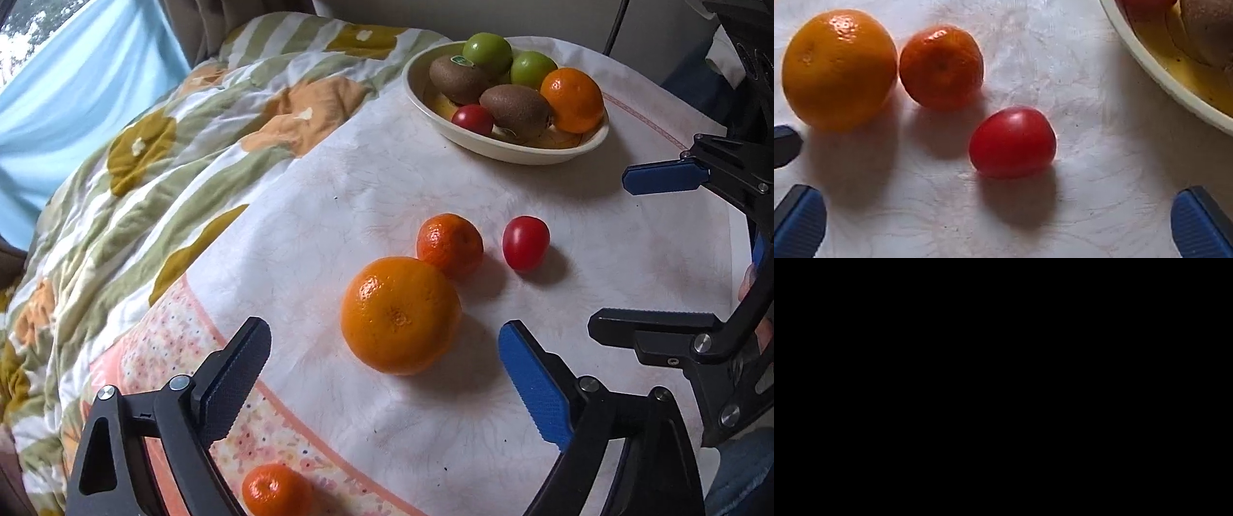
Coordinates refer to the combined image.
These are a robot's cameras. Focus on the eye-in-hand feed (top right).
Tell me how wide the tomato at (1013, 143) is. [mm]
About 36 millimetres, judging by the image.

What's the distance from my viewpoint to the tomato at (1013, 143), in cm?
I'd say 16.2 centimetres.

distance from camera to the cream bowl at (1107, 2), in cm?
Roughly 18.0 centimetres.

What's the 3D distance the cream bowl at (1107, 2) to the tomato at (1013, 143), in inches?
I'd say 2.9 inches.

